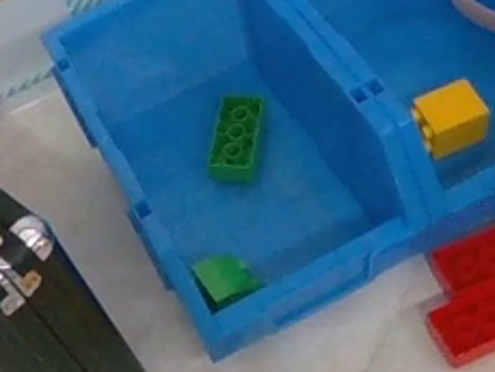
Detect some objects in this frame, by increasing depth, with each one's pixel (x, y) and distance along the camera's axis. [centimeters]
- green toy brick: [225, 280]; 54.4 cm
- yellow toy brick: [452, 117]; 55.8 cm
- green toy brick: [234, 156]; 59.9 cm

